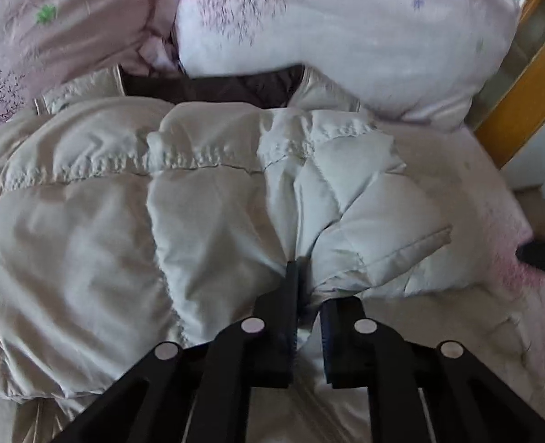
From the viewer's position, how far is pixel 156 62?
0.271 metres

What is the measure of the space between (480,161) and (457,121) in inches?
4.53

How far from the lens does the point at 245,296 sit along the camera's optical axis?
12.2 centimetres

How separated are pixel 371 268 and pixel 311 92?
0.249 meters

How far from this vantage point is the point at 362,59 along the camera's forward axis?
274 mm

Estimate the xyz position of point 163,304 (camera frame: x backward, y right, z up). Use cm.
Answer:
(-11.3, -4.8, -3.6)

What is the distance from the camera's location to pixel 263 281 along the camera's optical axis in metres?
0.125

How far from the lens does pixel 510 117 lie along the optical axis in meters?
1.088

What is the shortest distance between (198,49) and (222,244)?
0.260 m

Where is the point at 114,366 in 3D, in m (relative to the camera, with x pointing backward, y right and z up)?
(-0.094, -0.069, -0.062)

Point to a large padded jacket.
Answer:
(135, 198)

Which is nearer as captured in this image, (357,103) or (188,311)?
(188,311)

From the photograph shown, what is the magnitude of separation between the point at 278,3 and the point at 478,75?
0.335 metres

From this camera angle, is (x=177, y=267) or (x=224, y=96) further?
(x=224, y=96)

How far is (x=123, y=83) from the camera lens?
0.226 metres

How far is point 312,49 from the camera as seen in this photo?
0.266 meters

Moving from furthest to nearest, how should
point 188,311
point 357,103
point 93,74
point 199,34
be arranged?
point 357,103
point 199,34
point 93,74
point 188,311

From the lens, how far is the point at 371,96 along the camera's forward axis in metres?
0.312
